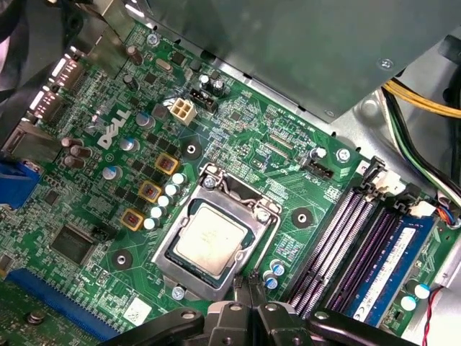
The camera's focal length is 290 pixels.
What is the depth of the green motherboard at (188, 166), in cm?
16.8
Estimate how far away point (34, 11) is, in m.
0.10
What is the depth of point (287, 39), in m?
0.12
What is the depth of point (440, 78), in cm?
17.8
